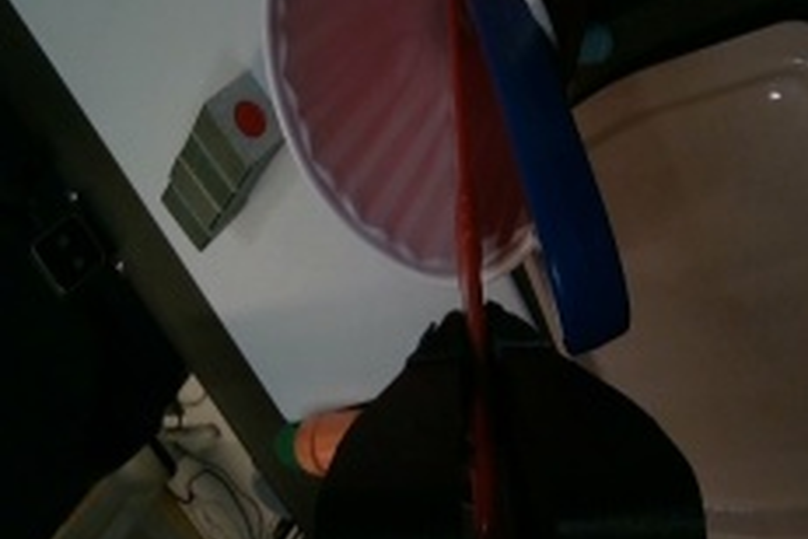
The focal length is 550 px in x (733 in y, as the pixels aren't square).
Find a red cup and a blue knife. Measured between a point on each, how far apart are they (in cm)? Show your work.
Red cup: pixel (365, 71), depth ≈ 20.4 cm
Blue knife: pixel (543, 141), depth ≈ 11.3 cm
Difference in the image plane ≈ 6.3 cm
Depth difference = 20.4 - 11.3 = 9.1 cm
Distance = √(difference in the image plane² + depth difference²) = √(6.3² + 9.1²) = 11.1 cm
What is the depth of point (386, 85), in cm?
21.0
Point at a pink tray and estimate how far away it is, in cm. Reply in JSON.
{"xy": [753, 246], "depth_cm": 25.1}
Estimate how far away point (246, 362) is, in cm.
49.8
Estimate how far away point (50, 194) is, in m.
0.500
